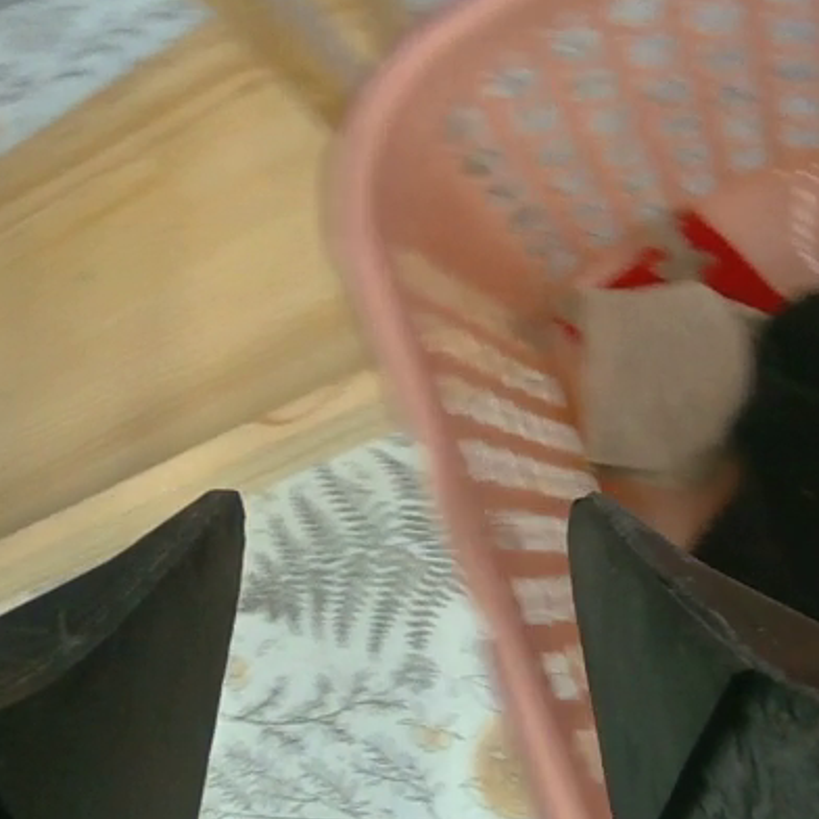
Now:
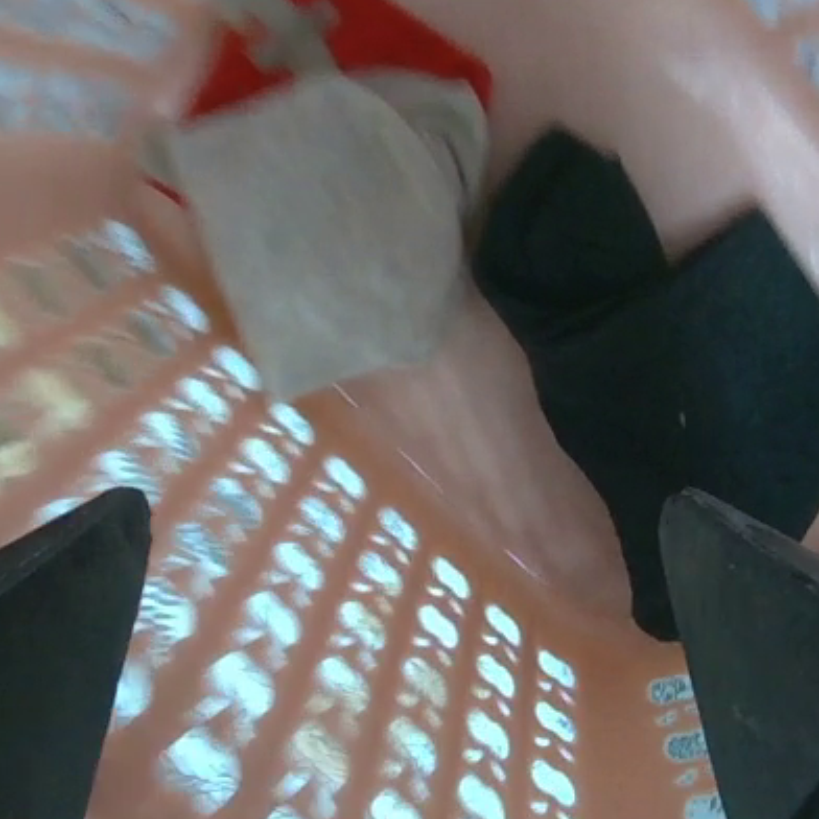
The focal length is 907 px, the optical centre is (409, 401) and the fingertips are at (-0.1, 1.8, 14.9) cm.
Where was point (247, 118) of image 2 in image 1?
[638, 294]
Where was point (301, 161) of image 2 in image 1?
[659, 324]
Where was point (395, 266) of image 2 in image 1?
[693, 401]
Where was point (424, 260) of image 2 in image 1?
[712, 402]
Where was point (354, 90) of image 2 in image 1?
[708, 294]
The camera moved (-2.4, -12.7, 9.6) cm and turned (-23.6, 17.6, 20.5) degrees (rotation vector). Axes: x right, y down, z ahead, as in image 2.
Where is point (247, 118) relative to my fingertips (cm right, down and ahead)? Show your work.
In image 1: (638, 294)
Lens distortion: small
Corrected for the turn = (638, 294) rotated by (23.6, -17.6, -20.5) degrees = (237, -152)
Shift in y = -152 - 118 = -270 px
Pixels from centre = -152 - 401 = -553 px
Depth = (focal length * move down - pixels from centre * move ahead) / shift = (907 * (-12.7) - (-553) * 9.6) / (-270) = (-11518.9 - (-5308.8)) / (-270) = -6210.1 / (-270) = 23.0 cm
Right of the camera = (x - centre x) * depth / focal length = (247 - 409) * 23.0 / 907 = -4.1 cm
Down from the camera = (y - centre y) * depth / focal length = (118 - 401) * 23.0 / 907 = -7.2 cm
Offset = (right, down, depth) - fingertips = (-4.1, -7.2, 23.0) - (-0.1, 1.8, 14.9) = (-4.0, -9.0, 8.1) cm
Between the fingers? no
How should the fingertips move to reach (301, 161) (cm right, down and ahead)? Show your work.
In image 1: (659, 324)
Lens distortion: small
Corrected for the turn = (659, 324) rotated by (23.6, -17.6, -20.5) degrees = (271, -120)
Shift in y = -120 - 161 = -281 px
Pixels from centre = -120 - 401 = -521 px
Depth = (focal length * move down - pixels from centre * move ahead) / shift = (907 * (-12.7) - (-521) * 9.6) / (-281) = (-11518.9 - (-5001.6)) / (-281) = -6517.3 / (-281) = 23.2 cm
Right of the camera = (x - centre x) * depth / focal length = (301 - 409) * 23.2 / 907 = -2.8 cm
Down from the camera = (y - centre y) * depth / focal length = (161 - 401) * 23.2 / 907 = -6.1 cm
Offset = (right, down, depth) - fingertips = (-2.8, -6.1, 23.2) - (-0.1, 1.8, 14.9) = (-2.7, -7.9, 8.3) cm
Between the fingers? no
